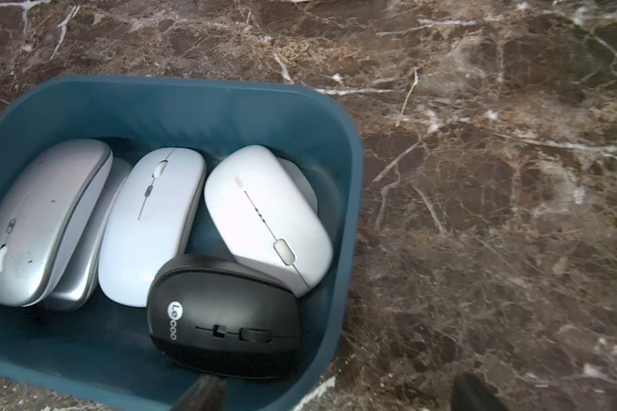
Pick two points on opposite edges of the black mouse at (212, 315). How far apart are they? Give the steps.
Real size ≈ 8.8 cm
Edges: (147, 299), (300, 338)
Size in pixels = √((300 − 147)² + (338 − 299)²) = 158 px
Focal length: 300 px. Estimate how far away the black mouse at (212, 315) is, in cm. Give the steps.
Distance from the camera = focal length × real size ÷ size in pixels = 300 × 8.8 ÷ 158 = 16.7 cm
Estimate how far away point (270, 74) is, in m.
0.27
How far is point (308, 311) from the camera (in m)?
0.20
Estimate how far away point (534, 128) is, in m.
0.22
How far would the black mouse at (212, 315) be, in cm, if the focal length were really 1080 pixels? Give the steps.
Distance from the camera = focal length × real size ÷ size in pixels = 1080 × 8.8 ÷ 158 = 60.2 cm
